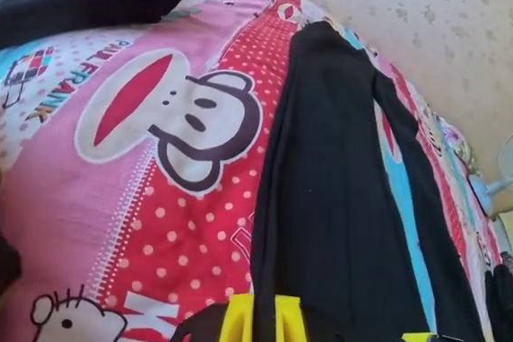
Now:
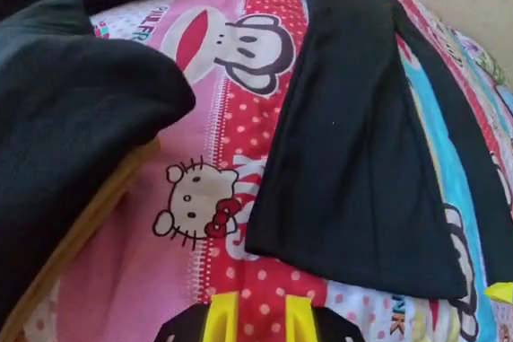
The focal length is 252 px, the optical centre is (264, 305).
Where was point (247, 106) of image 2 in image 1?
[166, 211]
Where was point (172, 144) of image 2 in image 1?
[51, 260]
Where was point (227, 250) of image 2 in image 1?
out of view
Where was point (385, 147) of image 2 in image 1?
[345, 277]
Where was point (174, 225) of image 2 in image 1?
out of view
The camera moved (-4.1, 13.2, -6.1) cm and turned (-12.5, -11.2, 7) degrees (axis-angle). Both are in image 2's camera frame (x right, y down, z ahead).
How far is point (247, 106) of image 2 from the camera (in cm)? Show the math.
In image 1: (166, 211)
Lens distortion: too large to triangulate
Estimated depth ≈ 27.3 cm
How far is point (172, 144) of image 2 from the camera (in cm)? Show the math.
In image 1: (51, 260)
Lens distortion: too large to triangulate
Estimated depth ≈ 24.4 cm
